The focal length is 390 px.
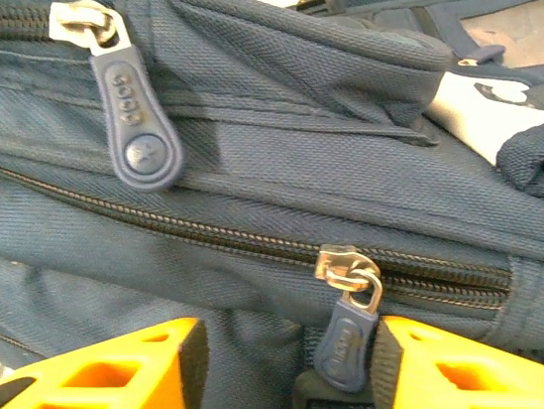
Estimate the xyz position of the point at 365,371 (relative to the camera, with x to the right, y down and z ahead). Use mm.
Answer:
(22, 39, 91)

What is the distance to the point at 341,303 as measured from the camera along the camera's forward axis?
87 millimetres

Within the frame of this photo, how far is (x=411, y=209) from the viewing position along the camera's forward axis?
84 mm

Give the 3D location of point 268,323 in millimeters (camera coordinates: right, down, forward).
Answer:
(-1, 31, 104)

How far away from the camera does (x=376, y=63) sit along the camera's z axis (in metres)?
0.084

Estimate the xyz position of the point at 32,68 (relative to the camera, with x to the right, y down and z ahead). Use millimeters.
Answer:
(-57, -32, 94)

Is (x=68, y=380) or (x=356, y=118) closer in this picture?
(x=68, y=380)

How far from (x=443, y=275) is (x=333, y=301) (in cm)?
2.5

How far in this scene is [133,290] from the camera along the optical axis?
0.106m

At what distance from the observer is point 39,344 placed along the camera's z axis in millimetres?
114

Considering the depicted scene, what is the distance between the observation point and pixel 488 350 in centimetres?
7.2

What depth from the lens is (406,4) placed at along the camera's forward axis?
285 millimetres

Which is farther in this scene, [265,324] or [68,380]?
[265,324]

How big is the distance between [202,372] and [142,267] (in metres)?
0.029

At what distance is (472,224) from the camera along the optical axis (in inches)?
3.28

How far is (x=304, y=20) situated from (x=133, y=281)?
7.5cm

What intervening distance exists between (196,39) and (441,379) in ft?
0.266

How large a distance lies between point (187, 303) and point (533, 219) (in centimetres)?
8.5

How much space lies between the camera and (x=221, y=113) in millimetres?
90

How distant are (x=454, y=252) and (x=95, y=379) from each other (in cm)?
7.7

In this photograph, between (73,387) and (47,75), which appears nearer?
(73,387)
